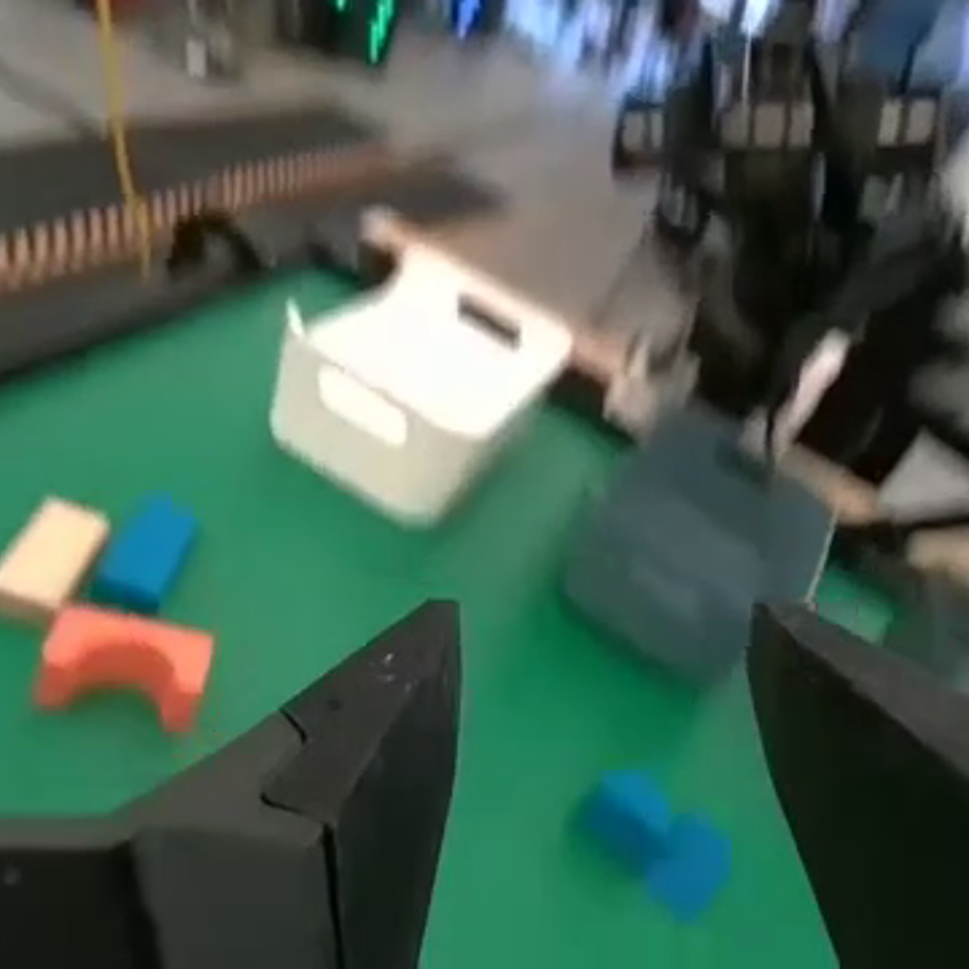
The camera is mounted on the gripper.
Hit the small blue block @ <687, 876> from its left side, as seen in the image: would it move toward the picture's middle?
no
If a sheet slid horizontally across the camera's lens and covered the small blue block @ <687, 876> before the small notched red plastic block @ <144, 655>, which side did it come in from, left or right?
right
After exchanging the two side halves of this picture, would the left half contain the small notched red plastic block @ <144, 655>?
no
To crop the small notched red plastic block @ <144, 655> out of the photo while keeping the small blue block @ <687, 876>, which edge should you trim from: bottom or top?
top
